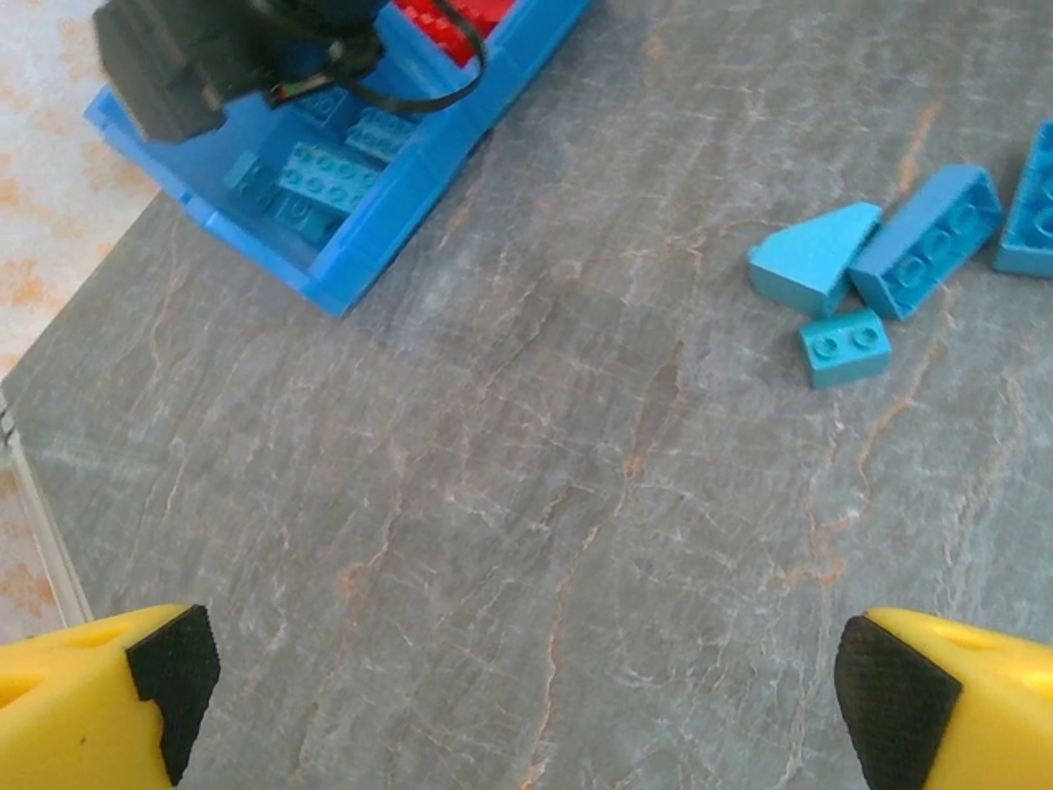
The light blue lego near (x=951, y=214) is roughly 0.037 m across.
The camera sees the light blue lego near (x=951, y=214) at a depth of 0.280 m.
